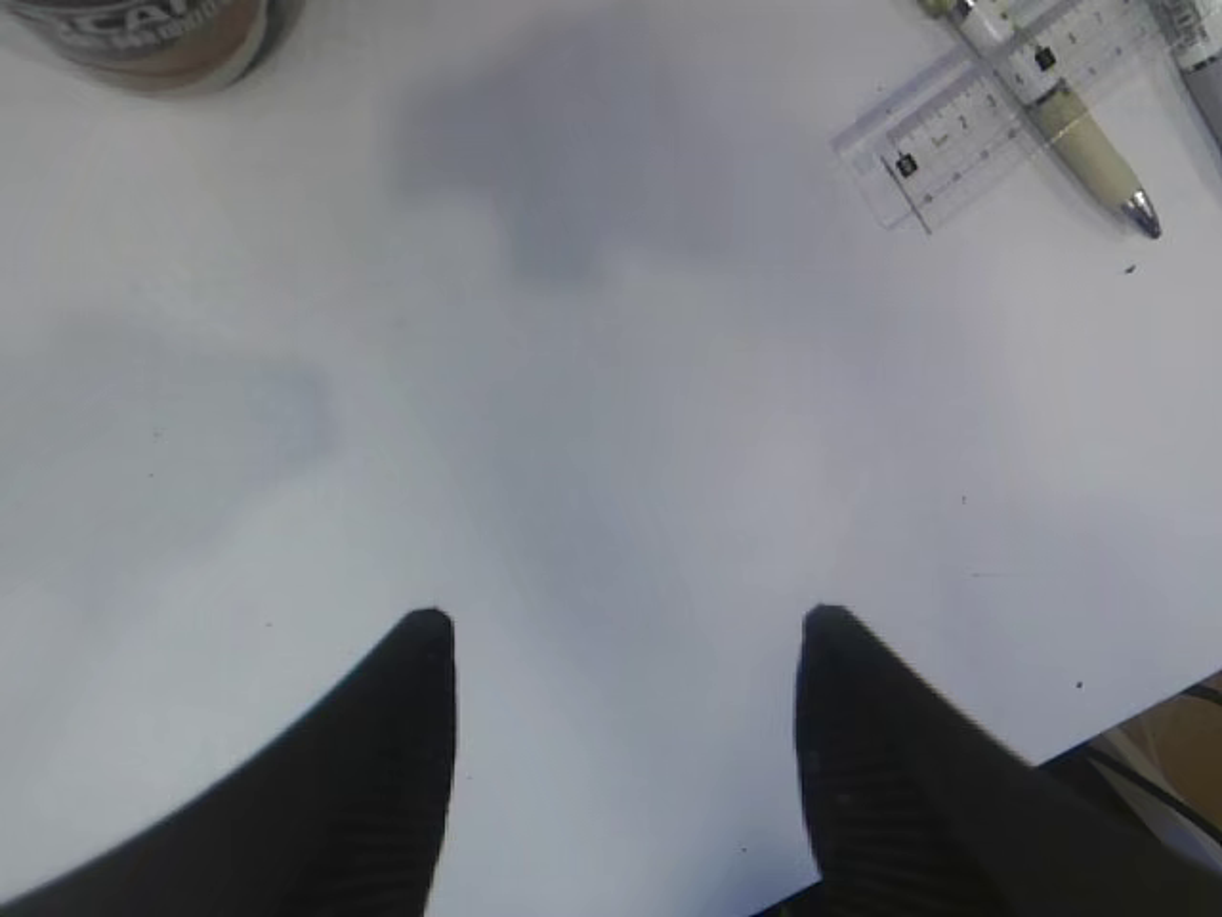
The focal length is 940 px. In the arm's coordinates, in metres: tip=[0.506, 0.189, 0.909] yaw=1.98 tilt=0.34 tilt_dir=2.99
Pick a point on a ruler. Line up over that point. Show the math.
Ruler: at (944, 142)
Spot straight below the gripper: (528, 504)
Error right in the image ≈ 0.117 m
Error up in the image ≈ 0.101 m
Image right, in the arm's axes = (cos(yaw), sin(yaw)) = (cos(1.98), sin(1.98)) = (-0.398, 0.917)
Image up, in the arm's axes = (-sin(yaw), cos(yaw)) = (-0.917, -0.398)
Move = error right × image right + error up × image up = 0.117 × (-0.398, 0.917) + 0.101 × (-0.917, -0.398) = (-0.139, 0.067) m
Goal = tip + move = (0.506, 0.189) + (-0.139, 0.067) = (0.367, 0.256) m
Length of the move = √((-0.139)² + 0.067²) = 0.154 m
Lined up before the move (within 0.02 m)? 0.154 ≥ 0.02, so no
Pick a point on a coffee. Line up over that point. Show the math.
Coffee: at (149, 46)
Spot straight below the gripper: (528, 504)
Error right in the image ≈ -0.079 m
Error up in the image ≈ 0.101 m
Image right, in the arm's axes = (cos(yaw), sin(yaw)) = (cos(1.98), sin(1.98)) = (-0.398, 0.917)
Image up, in the arm's axes = (-sin(yaw), cos(yaw)) = (-0.917, -0.398)
Move = error right × image right + error up × image up = -0.079 × (-0.398, 0.917) + 0.101 × (-0.917, -0.398) = (-0.061, -0.113) m
Goal = tip + move = (0.506, 0.189) + (-0.061, -0.113) = (0.445, 0.076) m
Length of the move = √((-0.061)² + (-0.113)²) = 0.128 m
Lined up before the move (within 0.02 m)? 0.128 ≥ 0.02, so no
